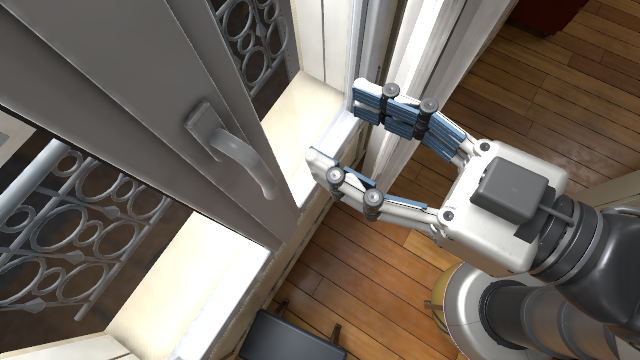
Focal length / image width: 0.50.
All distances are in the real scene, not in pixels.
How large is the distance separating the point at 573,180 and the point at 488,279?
87.2cm

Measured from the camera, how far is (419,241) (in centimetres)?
145.2

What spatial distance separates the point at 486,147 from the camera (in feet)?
0.803

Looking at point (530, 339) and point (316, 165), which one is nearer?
point (316, 165)

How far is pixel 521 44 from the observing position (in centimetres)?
174.5

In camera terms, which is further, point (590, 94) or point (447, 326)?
point (590, 94)

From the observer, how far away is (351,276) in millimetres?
1417

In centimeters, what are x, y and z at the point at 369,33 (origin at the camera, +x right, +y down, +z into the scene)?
(9.0, -26.7, 59.4)

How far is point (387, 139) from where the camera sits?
0.751 metres

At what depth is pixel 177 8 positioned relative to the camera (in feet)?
0.629

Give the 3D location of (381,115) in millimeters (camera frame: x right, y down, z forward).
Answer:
(58, -60, 305)

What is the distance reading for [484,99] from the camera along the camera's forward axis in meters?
1.654

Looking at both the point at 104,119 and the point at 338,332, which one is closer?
the point at 104,119

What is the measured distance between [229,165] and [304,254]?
1.177 m

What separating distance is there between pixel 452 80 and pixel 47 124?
0.551m

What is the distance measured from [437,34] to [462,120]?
1298mm

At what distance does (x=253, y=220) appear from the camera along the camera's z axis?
1.735ft

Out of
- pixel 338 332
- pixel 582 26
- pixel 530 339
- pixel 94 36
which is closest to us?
pixel 94 36

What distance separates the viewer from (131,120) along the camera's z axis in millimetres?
205

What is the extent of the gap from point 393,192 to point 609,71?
51.62 inches

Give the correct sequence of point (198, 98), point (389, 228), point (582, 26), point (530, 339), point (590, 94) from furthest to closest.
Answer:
point (582, 26) → point (590, 94) → point (389, 228) → point (530, 339) → point (198, 98)

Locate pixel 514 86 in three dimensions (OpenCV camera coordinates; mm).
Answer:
(997, -479, 1670)

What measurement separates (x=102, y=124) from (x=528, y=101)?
1905mm
